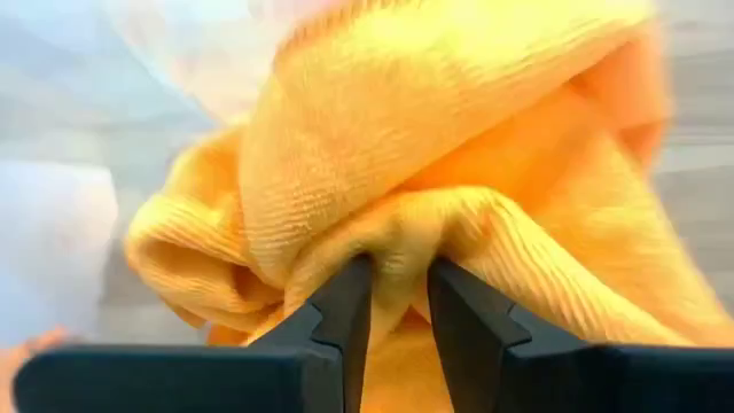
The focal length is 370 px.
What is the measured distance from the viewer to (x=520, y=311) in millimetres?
69

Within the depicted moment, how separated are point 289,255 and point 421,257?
0.036 m

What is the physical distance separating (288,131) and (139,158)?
169mm

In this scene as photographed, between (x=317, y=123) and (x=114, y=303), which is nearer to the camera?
(x=317, y=123)

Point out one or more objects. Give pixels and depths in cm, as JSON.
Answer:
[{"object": "orange towel", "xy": [436, 172], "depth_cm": 10.0}]

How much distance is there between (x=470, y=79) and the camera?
0.085 metres

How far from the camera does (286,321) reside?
65mm

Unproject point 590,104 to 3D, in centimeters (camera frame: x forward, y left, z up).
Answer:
(11.1, -6.7, 3.2)

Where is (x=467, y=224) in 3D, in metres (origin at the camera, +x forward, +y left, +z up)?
(0.092, -0.024, -0.004)

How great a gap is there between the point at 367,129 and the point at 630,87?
0.271 ft

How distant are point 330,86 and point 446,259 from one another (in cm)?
5.3

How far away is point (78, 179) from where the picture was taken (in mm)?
217

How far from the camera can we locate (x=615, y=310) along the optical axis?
0.283 ft

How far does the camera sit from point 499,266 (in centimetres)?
9.1

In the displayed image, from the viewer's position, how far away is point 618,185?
112 mm

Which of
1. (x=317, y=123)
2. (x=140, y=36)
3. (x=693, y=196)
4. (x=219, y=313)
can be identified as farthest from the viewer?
(x=693, y=196)

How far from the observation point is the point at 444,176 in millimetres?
101

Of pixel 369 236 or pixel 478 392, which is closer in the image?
pixel 478 392
